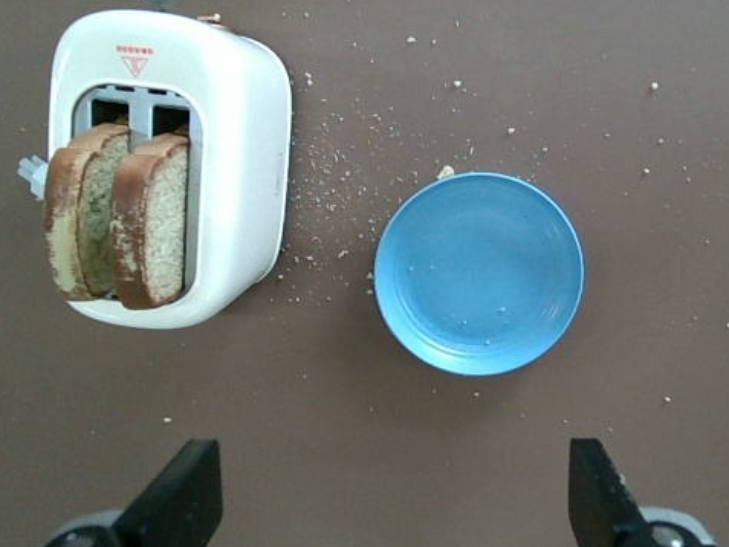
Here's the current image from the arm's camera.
- If the image is split into two equal columns numbered 0 and 1 from the right, which holds the blue plate @ column 479, row 272, column 0 or column 1?
- Column 0
- If I add a logo on one half, which half makes it overlap the white toaster, left or right?
- Left
- From the camera's view, which side of the gripper, left or right, is the same side the white toaster is on?
- Left
